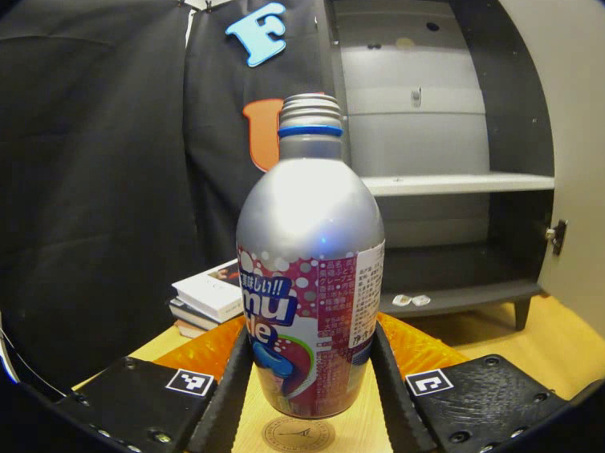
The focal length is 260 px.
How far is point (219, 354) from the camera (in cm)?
8.8
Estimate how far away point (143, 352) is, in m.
0.329
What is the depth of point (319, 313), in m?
0.080
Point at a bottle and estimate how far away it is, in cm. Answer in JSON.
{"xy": [309, 264], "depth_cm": 7.8}
